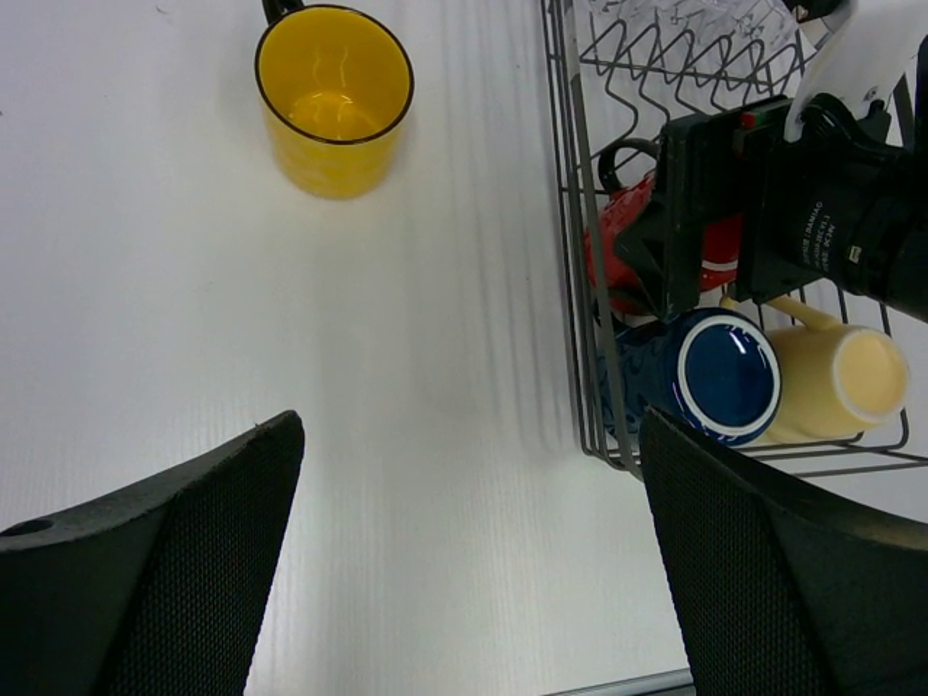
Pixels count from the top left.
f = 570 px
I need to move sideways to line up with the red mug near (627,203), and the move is 4in to the right.
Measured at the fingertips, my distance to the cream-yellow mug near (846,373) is 11in.
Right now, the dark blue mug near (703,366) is 9in from the gripper tips.
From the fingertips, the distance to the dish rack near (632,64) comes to 17in.
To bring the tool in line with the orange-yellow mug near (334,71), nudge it left.
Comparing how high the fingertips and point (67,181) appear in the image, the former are lower.
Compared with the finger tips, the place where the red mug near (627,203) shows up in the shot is higher.
